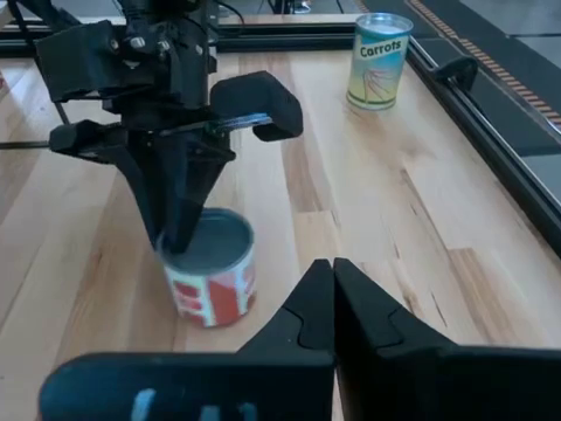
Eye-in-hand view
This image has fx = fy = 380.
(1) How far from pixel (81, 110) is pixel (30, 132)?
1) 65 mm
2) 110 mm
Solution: 1
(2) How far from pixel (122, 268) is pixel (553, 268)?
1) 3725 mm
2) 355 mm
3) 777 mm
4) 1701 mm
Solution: 2
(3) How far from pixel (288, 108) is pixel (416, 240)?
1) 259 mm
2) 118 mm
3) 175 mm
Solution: 3
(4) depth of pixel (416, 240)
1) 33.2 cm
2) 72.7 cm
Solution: 1
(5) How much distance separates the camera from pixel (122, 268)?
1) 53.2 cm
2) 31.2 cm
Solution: 2
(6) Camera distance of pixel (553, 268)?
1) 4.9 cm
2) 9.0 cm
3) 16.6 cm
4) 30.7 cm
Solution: 4
